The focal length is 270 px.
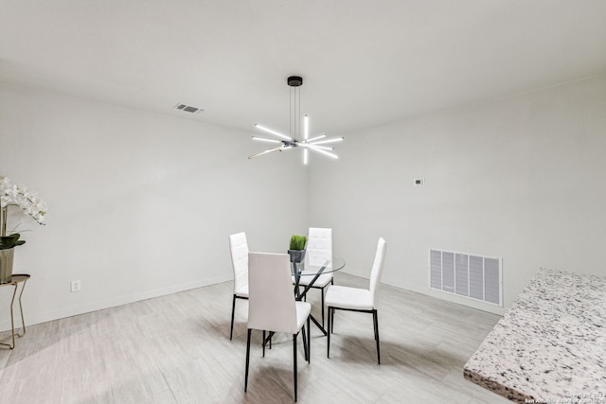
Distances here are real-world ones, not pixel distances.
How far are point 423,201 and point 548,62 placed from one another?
1957 mm

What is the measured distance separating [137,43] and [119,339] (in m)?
2.66

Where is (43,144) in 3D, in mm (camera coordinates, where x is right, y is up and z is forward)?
(-2838, 631, 2906)

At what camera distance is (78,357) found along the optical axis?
2303mm

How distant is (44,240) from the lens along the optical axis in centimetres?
291

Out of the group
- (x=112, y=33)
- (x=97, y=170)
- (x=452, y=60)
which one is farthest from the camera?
(x=97, y=170)

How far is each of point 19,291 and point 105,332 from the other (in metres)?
1.05

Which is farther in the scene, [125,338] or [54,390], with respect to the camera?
[125,338]

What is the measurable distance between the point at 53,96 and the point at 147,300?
8.68ft

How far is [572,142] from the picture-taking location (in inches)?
106

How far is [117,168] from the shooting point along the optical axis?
3.37 meters

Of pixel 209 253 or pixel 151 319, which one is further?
pixel 209 253

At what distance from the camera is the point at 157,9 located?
1.66 metres

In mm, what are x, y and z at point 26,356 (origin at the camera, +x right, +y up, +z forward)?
(-2402, -1339, 2309)

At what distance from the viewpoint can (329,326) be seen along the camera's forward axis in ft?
7.86

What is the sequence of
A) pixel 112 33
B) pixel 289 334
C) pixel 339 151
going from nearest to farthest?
pixel 112 33 → pixel 289 334 → pixel 339 151

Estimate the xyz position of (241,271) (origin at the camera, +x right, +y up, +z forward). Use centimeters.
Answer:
(-64, -72, 277)

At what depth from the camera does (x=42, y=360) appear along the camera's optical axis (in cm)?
224

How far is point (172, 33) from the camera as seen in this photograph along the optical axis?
1.90 metres

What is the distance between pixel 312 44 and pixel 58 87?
279cm

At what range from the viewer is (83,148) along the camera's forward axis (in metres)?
3.14

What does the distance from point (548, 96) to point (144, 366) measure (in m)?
4.66

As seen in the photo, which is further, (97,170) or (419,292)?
(419,292)
